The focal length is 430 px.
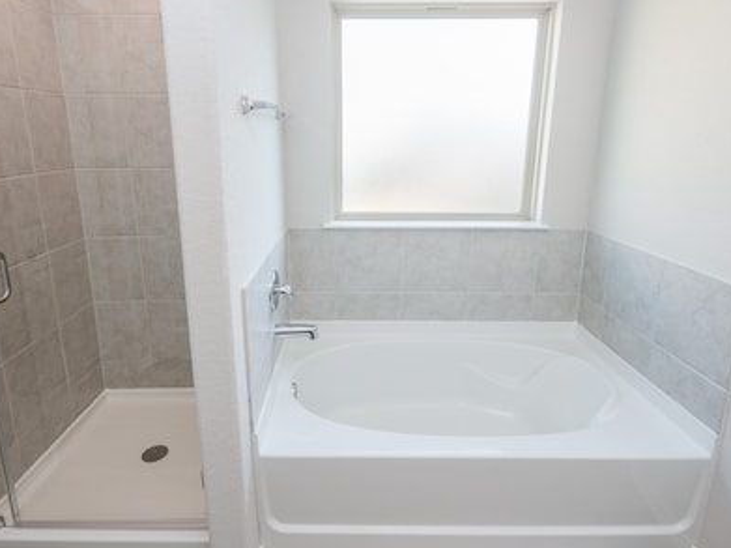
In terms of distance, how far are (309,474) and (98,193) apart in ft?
5.26

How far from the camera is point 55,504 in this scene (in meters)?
1.71

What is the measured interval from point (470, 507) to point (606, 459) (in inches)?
18.3

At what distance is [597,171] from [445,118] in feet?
2.43

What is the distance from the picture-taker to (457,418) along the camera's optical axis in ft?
7.18

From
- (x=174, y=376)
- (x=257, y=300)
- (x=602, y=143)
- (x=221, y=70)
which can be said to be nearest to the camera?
(x=221, y=70)

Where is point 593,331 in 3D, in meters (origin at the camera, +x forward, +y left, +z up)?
(2.13, -1.08, -0.26)

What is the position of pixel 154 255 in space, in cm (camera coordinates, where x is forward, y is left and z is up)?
(211, 107, 11)

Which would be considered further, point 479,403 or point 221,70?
point 479,403

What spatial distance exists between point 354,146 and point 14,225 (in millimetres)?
1456

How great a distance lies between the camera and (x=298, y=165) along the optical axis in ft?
6.49

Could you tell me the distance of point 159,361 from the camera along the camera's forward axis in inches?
89.9

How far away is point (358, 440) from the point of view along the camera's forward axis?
4.92 ft

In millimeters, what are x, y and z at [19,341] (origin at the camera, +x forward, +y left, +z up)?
(1686, 1377, -256)

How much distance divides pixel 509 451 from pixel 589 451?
0.26 m

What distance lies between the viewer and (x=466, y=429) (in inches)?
84.2

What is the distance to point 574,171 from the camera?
80.0 inches

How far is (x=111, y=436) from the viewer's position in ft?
6.93

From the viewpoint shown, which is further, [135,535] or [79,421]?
[79,421]

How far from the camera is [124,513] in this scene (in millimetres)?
1684

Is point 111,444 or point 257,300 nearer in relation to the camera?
point 257,300

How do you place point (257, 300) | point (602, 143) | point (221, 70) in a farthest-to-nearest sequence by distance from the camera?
point (602, 143) → point (257, 300) → point (221, 70)

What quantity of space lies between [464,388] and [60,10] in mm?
2549
